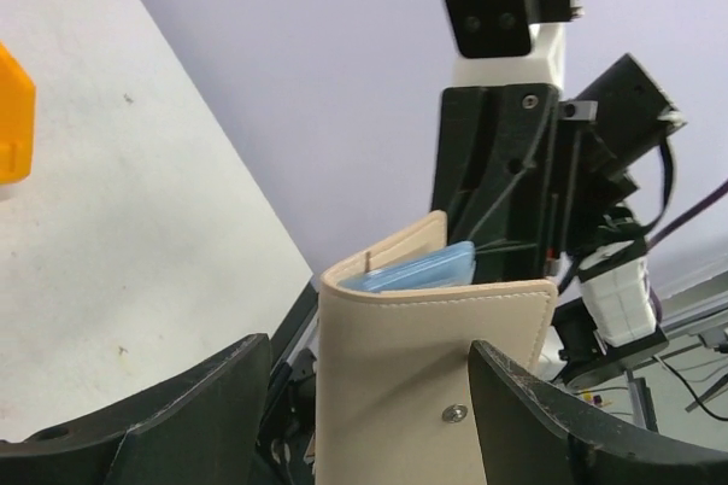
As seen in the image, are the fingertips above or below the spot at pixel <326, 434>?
above

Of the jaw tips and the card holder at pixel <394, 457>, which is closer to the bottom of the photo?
the card holder at pixel <394, 457>

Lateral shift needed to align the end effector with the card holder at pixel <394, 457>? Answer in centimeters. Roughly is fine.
1 centimeter to the right

